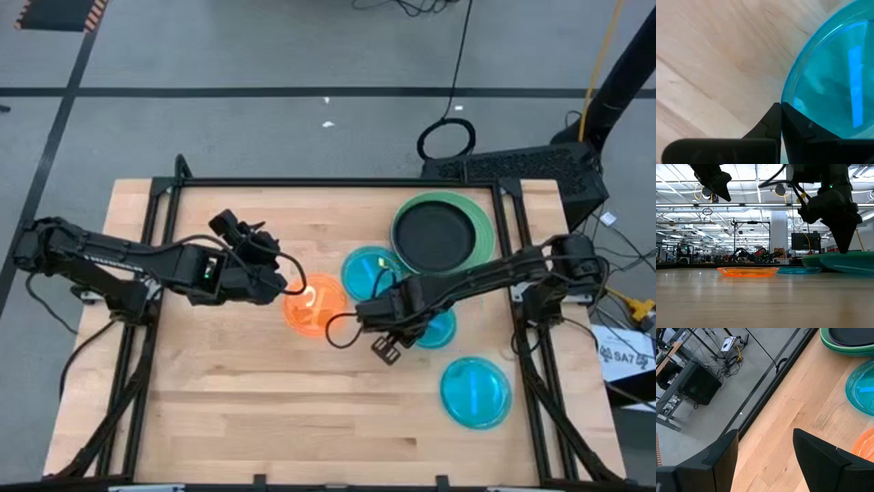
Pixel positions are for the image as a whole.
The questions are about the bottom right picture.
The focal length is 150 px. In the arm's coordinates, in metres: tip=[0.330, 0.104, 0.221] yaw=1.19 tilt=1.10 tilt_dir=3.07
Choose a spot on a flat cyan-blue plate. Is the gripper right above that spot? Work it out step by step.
Flat cyan-blue plate: pixel (873, 387)
Going straight down, the gripper lands at: (825, 489)
Gap right in the image ≈ 0.150 m
Gap up in the image ≈ 0.176 m
Image right, in the arm's axes = (cos(yaw), sin(yaw)) = (cos(1.19), sin(1.19)) = (0.372, 0.928)
Image up, in the arm's axes = (-sin(yaw), cos(yaw)) = (-0.928, 0.372)
Move = gap right × image right + gap up × image up = 0.150 × (0.372, 0.928) + 0.176 × (-0.928, 0.372) = (-0.108, 0.205) m
New position = tip + move = (0.330, 0.104) + (-0.108, 0.205) = (0.222, 0.309) m
Distance to move = √((-0.108)² + 0.205²) = 0.232 m
Lined up (within 0.02 m)? 0.232 ≥ 0.02, so no
